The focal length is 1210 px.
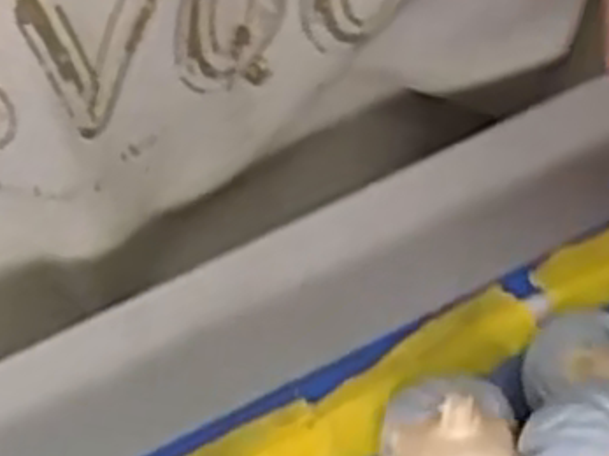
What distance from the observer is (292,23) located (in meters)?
0.279

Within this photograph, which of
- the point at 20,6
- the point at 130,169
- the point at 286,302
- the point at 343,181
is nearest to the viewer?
the point at 20,6

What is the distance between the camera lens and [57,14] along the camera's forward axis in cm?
23.9

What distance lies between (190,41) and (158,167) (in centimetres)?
4.2

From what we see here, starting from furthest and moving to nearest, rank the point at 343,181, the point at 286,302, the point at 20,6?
the point at 343,181
the point at 286,302
the point at 20,6

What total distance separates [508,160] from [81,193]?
0.101 metres

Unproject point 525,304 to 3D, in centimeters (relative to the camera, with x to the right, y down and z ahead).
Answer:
(4.2, 1.5, 23.1)

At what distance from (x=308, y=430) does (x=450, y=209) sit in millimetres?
83

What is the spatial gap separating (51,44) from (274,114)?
0.239ft

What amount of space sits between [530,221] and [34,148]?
0.370 ft

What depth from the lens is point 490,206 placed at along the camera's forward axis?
28.0 centimetres

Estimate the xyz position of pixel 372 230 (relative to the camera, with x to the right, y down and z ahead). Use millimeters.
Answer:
(16, 1, 277)

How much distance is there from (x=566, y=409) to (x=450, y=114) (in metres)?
0.172

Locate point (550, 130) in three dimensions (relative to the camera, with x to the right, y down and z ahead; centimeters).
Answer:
(5.9, -2.3, 29.3)

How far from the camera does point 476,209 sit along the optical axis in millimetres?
280

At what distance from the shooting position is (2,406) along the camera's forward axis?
24.1cm

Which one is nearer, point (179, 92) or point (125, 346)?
point (125, 346)

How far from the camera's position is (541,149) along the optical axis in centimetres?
29.0

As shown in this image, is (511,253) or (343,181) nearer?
(511,253)

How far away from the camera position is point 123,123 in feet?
0.904

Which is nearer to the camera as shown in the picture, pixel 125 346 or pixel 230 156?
pixel 125 346

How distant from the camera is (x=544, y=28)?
12.77 inches

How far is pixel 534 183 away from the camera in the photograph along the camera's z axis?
284mm
